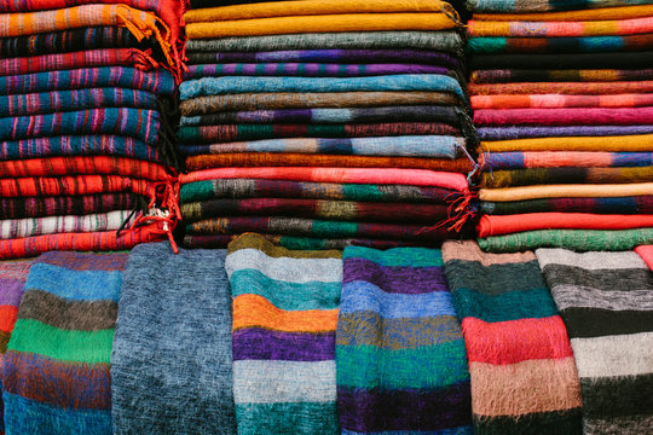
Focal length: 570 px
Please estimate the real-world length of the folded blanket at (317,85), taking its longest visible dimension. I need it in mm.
339 mm.

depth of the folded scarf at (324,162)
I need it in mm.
704 mm.

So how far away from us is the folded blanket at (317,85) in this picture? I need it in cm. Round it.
70 cm.

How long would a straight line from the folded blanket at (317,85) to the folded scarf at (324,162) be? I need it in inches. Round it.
4 in.

